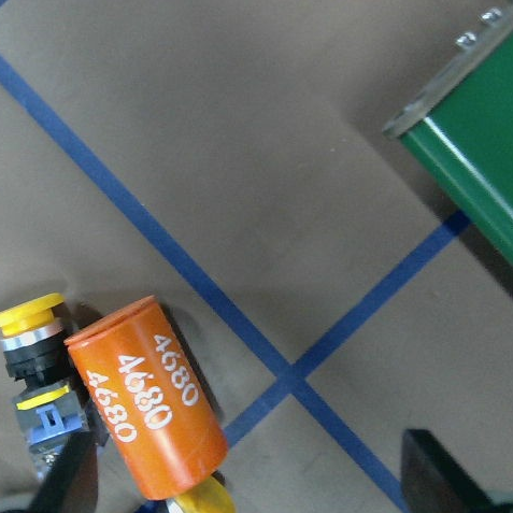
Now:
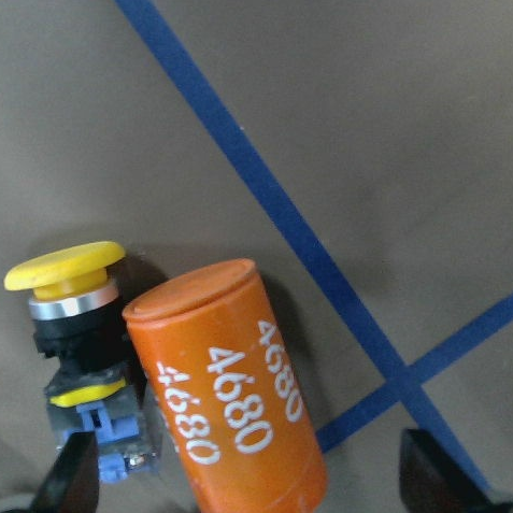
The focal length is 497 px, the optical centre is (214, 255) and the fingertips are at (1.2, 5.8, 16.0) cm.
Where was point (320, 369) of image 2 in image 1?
[226, 373]
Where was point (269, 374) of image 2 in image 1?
[166, 372]
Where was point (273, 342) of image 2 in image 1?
[168, 350]
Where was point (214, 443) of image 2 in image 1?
[131, 424]
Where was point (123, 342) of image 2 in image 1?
[69, 363]
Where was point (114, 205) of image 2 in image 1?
[59, 267]
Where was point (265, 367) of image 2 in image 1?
[162, 367]
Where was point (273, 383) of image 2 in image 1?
[170, 378]
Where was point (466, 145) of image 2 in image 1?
[304, 198]
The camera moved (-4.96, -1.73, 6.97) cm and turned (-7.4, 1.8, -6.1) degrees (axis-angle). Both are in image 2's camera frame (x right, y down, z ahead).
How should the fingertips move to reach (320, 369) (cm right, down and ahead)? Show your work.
In image 1: (226, 373)
Lens distortion: small
Corrected for the turn = (226, 373) rotated by (7.4, -1.8, 6.1) degrees = (201, 307)
Shift in x = 201 - 320 = -119 px
Pixels from centre = 201 - 214 = -13 px
Depth = (focal length · move right - pixels from centre · move ahead) / shift = (497 · (-4.96) - (-13) · 6.97) / (-119) = (-2465.12 - (-90.61)) / (-119) = -2374.51 / (-119) = 20.0 cm
Right of the camera = (x - centre x) · depth / focal length = (320 - 214) · 20.0 / 497 = 4.3 cm
Down from the camera = (y - centre y) · depth / focal length = (369 - 255) · 20.0 / 497 = 4.6 cm
Offset = (right, down, depth) - fingertips = (4.3, 4.6, 20.0) - (1.2, 5.8, 16.0) = (3.1, -1.2, 4.0) cm
Between the fingers? no
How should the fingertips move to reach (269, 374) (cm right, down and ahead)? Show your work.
In image 1: (166, 372)
Lens distortion: small
Corrected for the turn = (166, 372) rotated by (7.4, -1.8, 6.1) degrees = (143, 300)
Shift in x = 143 - 269 = -126 px
Pixels from centre = 143 - 214 = -71 px
Depth = (focal length · move right - pixels from centre · move ahead) / shift = (497 · (-4.96) - (-71) · 6.97) / (-126) = (-2465.12 - (-494.87)) / (-126) = -1970.25 / (-126) = 15.6 cm
Right of the camera = (x - centre x) · depth / focal length = (269 - 214) · 15.6 / 497 = 1.7 cm
Down from the camera = (y - centre y) · depth / focal length = (374 - 255) · 15.6 / 497 = 3.7 cm
Offset = (right, down, depth) - fingertips = (1.7, 3.7, 15.6) - (1.2, 5.8, 16.0) = (0.5, -2.1, -0.4) cm
Between the fingers? no
